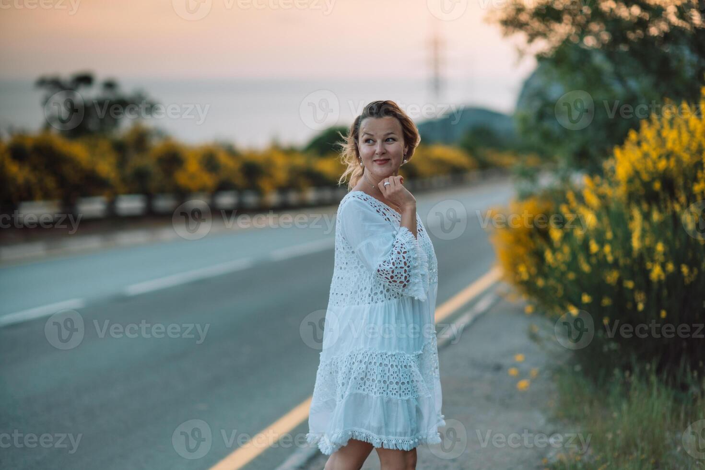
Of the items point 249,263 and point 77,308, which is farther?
point 249,263

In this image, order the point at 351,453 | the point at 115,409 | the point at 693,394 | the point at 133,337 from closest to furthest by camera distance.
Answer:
the point at 351,453 → the point at 693,394 → the point at 115,409 → the point at 133,337

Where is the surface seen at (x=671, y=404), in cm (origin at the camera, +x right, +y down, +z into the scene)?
(197, 105, 438)

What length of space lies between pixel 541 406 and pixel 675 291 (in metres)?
1.24

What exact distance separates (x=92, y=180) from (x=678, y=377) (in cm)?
1796

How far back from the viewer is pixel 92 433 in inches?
198

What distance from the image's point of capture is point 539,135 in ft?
33.2

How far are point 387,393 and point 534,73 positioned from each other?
27.3ft

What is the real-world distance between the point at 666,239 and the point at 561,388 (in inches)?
50.9

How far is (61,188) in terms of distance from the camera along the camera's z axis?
18.8 metres

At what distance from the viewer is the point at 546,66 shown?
32.4ft

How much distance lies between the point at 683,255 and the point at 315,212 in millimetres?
25079

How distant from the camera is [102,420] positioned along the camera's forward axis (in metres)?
5.29

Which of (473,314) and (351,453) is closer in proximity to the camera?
(351,453)

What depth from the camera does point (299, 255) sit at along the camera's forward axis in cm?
1453

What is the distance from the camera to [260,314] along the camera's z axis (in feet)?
29.2

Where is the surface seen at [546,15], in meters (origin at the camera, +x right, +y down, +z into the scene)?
(2.39, -2.71, 8.74)

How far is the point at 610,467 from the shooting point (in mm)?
3717

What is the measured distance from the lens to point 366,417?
2848mm

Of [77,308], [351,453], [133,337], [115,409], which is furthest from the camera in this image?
[77,308]

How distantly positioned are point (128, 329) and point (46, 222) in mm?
11067

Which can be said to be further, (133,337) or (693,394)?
(133,337)

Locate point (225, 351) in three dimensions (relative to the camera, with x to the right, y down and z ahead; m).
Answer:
(-1.29, 1.18, 7.21)
